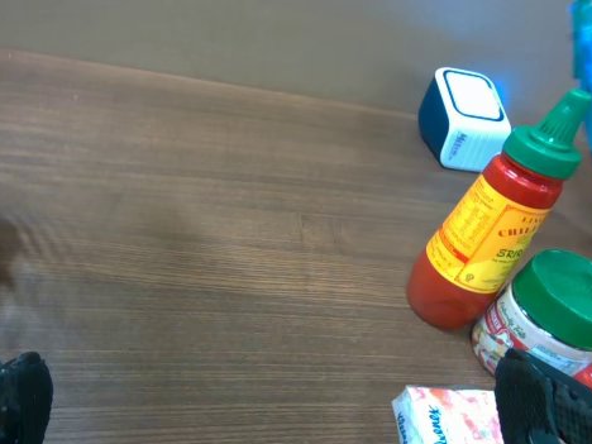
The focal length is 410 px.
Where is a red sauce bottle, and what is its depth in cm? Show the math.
Location: (468, 258)
Edges: (425, 321), (585, 93)
Size in the image = sqrt((585 - 425)^2 + (321 - 93)^2) = 279 px
Real size: about 18.1 cm
Distance from the camera = focal length * real size / size in the image = 410 * 18.1 / 279 = 26.6 cm
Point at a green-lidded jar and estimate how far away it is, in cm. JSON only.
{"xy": [562, 314], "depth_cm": 24.1}
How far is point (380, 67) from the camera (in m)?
0.59
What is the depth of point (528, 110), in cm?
64.5
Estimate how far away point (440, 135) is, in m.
0.52
